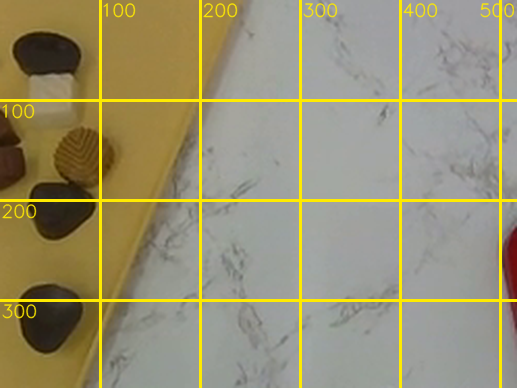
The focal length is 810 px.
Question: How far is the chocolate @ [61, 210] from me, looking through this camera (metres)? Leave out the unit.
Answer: 0.413

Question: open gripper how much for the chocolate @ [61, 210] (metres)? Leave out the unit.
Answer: 0.032

